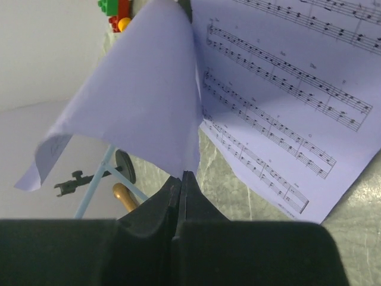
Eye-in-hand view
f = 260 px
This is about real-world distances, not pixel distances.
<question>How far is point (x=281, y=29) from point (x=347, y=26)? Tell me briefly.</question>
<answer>Roughly 5.0 centimetres.</answer>
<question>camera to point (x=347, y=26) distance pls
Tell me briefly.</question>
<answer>That's 16.6 centimetres.</answer>
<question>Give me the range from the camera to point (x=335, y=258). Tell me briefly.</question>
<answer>About 3.1 centimetres from the camera.</answer>
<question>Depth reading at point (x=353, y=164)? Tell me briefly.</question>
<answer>Approximately 20.3 centimetres.</answer>
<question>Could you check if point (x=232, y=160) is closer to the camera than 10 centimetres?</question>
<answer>No</answer>
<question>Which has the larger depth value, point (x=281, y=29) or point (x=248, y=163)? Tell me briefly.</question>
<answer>The farther one is point (x=248, y=163).</answer>
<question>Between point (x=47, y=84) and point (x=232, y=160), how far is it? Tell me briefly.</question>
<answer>Straight line: 68.9 centimetres.</answer>
